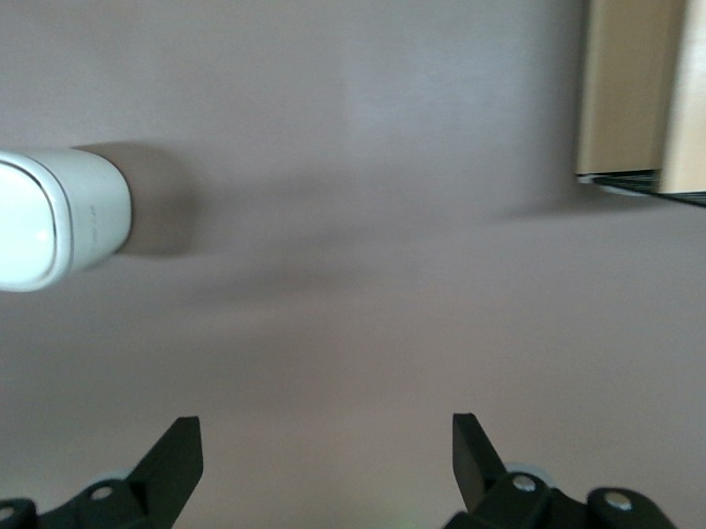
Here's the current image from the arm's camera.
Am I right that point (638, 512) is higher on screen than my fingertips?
No.
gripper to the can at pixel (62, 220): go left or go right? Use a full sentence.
To bring the tool in line with the can at pixel (62, 220), nudge it left.
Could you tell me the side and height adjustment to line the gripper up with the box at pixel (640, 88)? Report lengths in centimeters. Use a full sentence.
The gripper is lined up with the box at pixel (640, 88) once it moves 24.7 cm right and 17.5 cm up.
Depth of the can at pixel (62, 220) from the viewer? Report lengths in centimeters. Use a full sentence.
The can at pixel (62, 220) sits 38.9 cm from the camera.
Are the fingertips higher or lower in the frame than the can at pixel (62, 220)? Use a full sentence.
In the frame, the fingertips appear lower than the can at pixel (62, 220).
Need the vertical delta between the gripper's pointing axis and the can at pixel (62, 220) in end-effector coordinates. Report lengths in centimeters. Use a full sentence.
In gripper coordinates, the vertical delta from the gripper's pointing axis to the can at pixel (62, 220) is 6.4 cm up.
